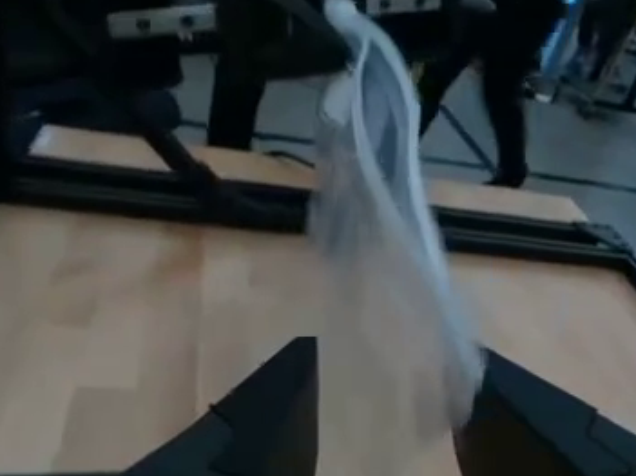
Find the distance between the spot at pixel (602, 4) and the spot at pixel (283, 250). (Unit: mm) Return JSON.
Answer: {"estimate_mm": 4565}
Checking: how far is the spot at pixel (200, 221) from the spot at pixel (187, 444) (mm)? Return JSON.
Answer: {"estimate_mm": 575}
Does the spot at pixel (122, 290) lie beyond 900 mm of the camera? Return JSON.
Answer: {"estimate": false}
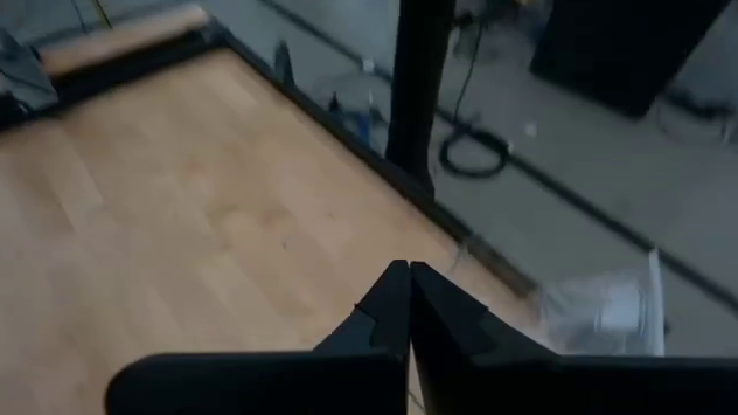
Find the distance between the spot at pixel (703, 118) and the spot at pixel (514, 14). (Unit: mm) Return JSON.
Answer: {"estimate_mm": 1207}
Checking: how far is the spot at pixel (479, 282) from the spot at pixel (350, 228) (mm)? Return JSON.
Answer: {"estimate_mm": 165}
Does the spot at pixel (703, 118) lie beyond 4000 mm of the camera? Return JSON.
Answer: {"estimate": false}
